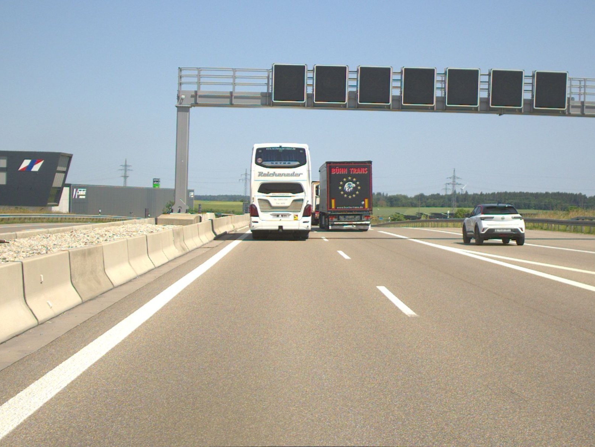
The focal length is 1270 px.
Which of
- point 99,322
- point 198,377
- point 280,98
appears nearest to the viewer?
point 198,377

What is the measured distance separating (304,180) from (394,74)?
6577mm

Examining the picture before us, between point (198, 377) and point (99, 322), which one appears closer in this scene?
point (198, 377)

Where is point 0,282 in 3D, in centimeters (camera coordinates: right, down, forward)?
(-328, 65, 1410)

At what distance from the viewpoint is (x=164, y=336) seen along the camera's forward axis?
14.3 meters

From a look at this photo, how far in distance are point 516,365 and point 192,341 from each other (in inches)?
146

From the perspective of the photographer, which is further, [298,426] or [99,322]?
[99,322]

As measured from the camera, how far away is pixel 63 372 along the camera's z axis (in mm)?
11276

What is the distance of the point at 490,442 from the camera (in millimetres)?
8113

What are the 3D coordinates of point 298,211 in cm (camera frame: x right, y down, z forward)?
(4, -49, 5098)

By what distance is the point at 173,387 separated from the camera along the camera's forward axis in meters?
10.4

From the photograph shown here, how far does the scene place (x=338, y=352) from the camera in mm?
12904

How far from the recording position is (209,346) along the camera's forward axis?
1333 cm

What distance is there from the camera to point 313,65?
176ft

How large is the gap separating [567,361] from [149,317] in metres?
6.22

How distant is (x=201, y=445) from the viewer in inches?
315

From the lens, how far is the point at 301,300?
19.8 metres

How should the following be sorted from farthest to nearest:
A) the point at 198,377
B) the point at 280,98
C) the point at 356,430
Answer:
the point at 280,98 → the point at 198,377 → the point at 356,430

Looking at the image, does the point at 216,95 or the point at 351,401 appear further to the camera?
the point at 216,95

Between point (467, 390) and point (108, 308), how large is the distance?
29.0 ft

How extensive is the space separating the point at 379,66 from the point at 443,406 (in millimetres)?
44840

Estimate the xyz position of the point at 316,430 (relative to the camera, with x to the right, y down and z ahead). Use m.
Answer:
(0.12, 1.36, 8.46)

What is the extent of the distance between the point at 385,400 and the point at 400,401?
0.11 m
